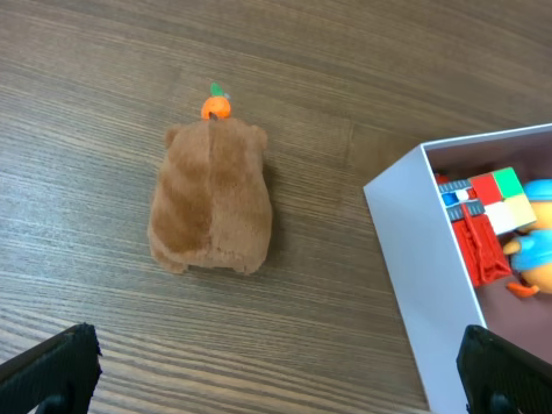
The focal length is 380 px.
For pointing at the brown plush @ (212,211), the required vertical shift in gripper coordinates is down.
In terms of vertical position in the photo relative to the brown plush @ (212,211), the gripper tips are further down.
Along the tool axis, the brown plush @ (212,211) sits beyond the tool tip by 123 millimeters.
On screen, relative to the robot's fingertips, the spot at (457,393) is lower.
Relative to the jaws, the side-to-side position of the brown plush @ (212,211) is 39 millimeters left.
